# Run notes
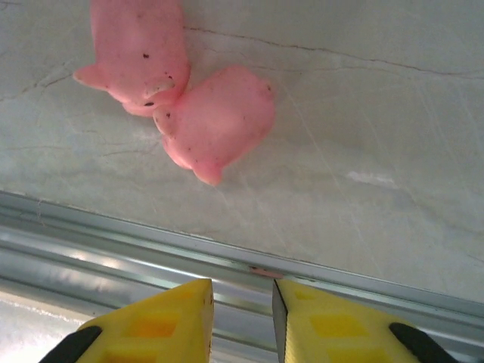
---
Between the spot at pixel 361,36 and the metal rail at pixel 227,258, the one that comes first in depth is the spot at pixel 361,36.
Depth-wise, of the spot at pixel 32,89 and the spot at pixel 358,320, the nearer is the spot at pixel 358,320.
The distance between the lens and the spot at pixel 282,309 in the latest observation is 7.4 cm.
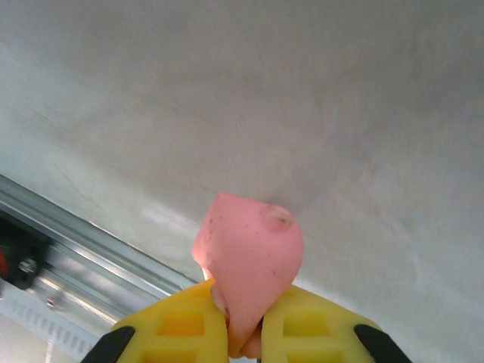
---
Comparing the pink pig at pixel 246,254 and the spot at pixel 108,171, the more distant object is the spot at pixel 108,171.
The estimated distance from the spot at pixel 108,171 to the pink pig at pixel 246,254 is 28.7 cm.
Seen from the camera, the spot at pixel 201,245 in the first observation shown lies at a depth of 15.3 cm.
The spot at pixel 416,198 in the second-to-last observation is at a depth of 12.0 cm.
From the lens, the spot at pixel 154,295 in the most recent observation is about 31.2 cm away.
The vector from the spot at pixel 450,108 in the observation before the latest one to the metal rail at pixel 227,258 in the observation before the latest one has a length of 11.4 cm.
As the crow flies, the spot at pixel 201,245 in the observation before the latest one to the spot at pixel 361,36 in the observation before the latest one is 11.5 cm.
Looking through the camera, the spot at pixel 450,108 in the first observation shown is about 10.4 cm away.
